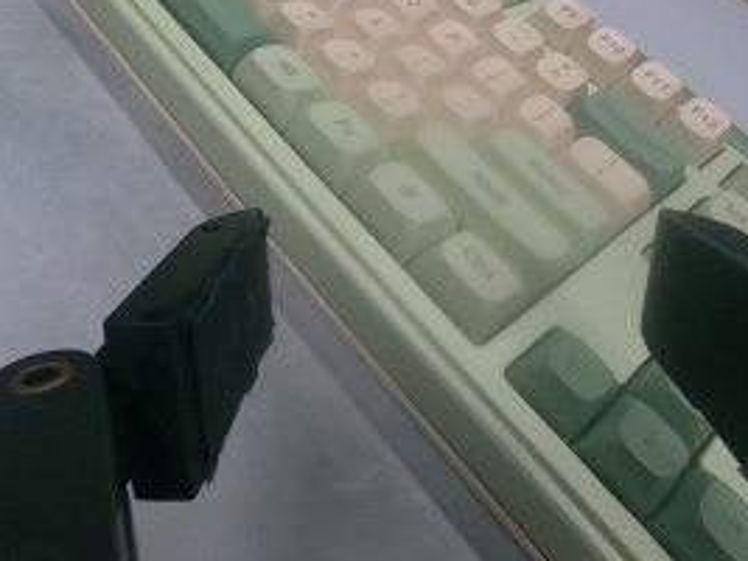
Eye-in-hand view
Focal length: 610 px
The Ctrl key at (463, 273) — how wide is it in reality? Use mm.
22 mm

